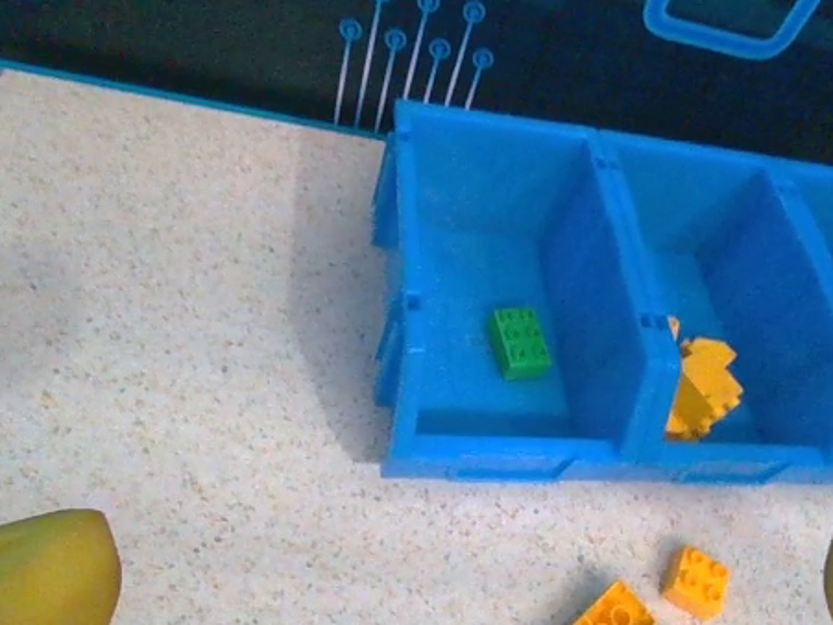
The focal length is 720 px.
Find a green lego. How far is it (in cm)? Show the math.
Position in the image: (518, 339)
Endpoints: (508, 310), (528, 375)
Size in pixels = √((528 - 508)² + (375 - 310)²) = 68 px
True size ≈ 5.0 cm
Distance from the camera = focal length · true size / size in pixels = 720 · 5.0 / 68 = 52.9 cm
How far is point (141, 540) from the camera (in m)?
0.39
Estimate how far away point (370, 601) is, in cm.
40.4
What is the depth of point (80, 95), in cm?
57.5
